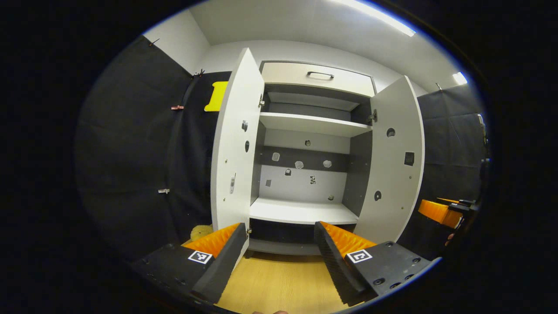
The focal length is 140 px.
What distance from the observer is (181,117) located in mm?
844

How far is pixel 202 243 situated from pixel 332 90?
2.107ft

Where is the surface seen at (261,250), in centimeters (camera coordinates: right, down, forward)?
(-7.8, 48.9, 52.0)

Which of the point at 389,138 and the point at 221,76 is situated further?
the point at 221,76

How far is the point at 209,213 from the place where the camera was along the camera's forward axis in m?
0.92

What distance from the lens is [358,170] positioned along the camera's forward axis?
0.59 metres

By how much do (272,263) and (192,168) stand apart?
87.5 cm

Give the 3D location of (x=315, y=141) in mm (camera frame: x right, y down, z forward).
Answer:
(212, -115, 774)

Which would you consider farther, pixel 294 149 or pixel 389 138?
pixel 294 149

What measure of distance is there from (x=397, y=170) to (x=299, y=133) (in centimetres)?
57.5

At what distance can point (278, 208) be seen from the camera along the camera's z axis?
0.65m

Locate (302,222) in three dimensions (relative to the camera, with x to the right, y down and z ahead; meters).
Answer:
(0.100, 0.294, 0.515)

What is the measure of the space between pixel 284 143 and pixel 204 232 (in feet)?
2.46

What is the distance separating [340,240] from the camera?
0.296 feet

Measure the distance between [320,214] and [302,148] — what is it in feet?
1.36

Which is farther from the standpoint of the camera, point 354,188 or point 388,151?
point 354,188

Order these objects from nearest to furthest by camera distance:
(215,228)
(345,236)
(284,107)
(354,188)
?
(345,236) < (215,228) < (354,188) < (284,107)

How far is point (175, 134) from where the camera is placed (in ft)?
2.72

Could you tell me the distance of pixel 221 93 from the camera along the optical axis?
2.881 feet

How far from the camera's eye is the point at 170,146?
2.662 ft

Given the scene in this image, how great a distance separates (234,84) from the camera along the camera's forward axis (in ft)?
0.85

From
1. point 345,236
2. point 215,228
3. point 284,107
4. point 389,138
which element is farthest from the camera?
point 284,107

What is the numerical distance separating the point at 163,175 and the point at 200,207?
1.325ft
